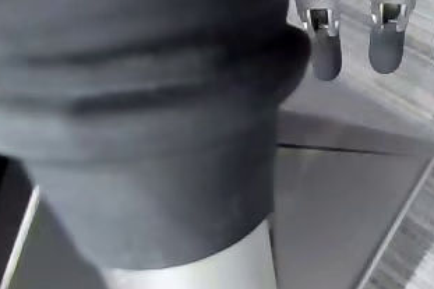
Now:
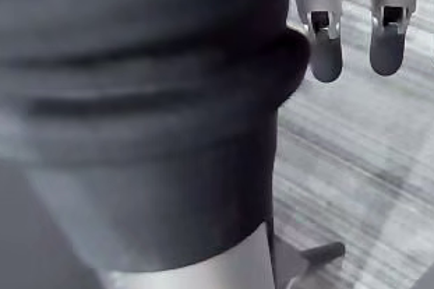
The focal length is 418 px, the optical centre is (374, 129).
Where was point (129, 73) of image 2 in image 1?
on the gripper
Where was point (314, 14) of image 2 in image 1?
on the gripper
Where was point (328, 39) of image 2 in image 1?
on the gripper
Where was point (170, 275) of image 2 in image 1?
on the gripper
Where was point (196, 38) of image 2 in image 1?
on the gripper
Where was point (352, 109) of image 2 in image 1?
out of view
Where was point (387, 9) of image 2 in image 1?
on the gripper
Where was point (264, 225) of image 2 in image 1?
on the gripper
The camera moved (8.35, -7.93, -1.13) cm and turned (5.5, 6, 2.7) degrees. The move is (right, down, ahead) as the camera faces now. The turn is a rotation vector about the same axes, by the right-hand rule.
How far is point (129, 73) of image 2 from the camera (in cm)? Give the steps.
Same point in image 1: it moves with the camera, so can't triangulate
Depth ≈ 5.0 cm
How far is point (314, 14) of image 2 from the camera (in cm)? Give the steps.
Same point in image 1: it moves with the camera, so can't triangulate
Depth ≈ 14.7 cm
